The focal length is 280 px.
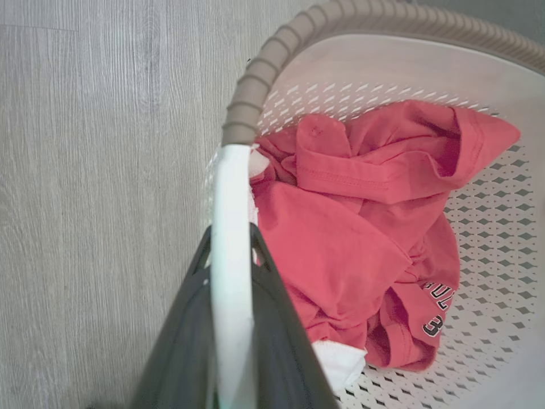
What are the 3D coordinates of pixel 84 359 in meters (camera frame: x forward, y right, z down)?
(0.386, -0.283, 0.235)

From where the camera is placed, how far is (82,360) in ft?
1.26

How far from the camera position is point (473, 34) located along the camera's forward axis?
0.428 feet

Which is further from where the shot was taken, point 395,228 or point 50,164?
point 50,164

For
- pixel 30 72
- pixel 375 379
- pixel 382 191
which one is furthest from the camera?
pixel 30 72

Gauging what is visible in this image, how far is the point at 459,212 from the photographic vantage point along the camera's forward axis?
28.1 centimetres

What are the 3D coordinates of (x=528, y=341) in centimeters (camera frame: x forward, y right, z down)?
(23.3, 20.2, 10.8)

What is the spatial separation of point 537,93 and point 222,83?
1.330ft

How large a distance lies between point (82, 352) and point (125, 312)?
82 mm

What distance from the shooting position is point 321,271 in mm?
189

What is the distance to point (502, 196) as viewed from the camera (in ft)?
0.83

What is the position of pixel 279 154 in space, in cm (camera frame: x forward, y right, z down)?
(19.7, 0.4, -3.6)

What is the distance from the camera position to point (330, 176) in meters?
0.20

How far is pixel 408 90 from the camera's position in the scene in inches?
7.06

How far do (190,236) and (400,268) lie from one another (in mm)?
335

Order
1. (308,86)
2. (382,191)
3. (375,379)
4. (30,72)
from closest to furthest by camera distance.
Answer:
(308,86)
(382,191)
(375,379)
(30,72)

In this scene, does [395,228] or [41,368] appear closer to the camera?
[395,228]

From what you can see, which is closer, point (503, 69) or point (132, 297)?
point (503, 69)

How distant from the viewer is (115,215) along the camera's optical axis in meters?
0.40

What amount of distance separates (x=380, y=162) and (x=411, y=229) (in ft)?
0.21

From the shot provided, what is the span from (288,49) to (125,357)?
0.49 meters

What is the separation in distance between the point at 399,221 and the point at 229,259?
0.596 feet

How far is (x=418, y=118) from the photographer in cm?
20.0
